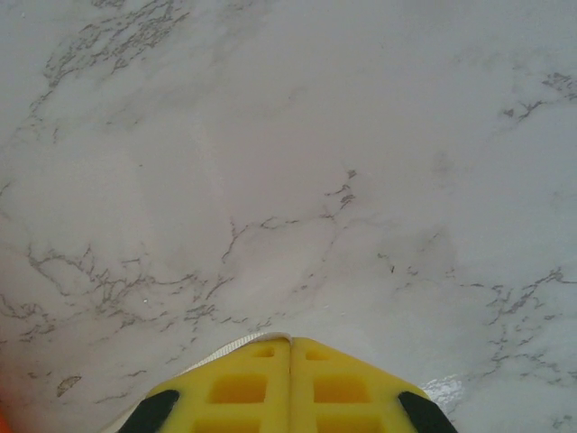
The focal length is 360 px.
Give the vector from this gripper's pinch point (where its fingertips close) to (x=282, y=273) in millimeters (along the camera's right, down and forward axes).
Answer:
(-3, -13, 57)

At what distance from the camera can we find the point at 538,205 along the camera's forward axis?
5.58 inches

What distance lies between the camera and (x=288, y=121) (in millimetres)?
146

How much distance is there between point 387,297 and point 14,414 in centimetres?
17.7

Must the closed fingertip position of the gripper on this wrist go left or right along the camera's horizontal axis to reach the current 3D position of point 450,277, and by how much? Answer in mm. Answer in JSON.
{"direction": "right", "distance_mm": 66}

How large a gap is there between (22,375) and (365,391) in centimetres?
16.9

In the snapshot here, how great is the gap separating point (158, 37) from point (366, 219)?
0.379 ft

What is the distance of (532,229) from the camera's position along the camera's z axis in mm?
143

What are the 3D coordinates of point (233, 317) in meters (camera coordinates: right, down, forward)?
(-0.024, 0.042, 0.153)

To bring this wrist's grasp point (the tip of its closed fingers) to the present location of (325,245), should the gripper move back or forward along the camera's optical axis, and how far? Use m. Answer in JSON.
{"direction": "forward", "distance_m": 0.055}

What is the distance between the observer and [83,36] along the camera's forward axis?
0.149 meters

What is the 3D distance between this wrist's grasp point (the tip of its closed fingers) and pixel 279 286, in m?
0.058

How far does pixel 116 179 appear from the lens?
0.499ft

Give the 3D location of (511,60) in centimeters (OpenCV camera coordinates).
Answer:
(8.8, -6.3, 13.9)

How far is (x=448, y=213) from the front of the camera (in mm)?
144

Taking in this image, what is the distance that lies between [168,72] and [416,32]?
0.103 meters

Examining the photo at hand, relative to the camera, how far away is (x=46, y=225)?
0.510ft

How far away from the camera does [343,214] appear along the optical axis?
14.7cm

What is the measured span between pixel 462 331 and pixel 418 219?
0.051 meters

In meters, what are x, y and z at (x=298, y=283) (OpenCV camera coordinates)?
(0.004, 0.027, 0.150)

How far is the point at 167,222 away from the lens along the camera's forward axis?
5.99 inches

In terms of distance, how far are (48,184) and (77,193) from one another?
1.4 centimetres
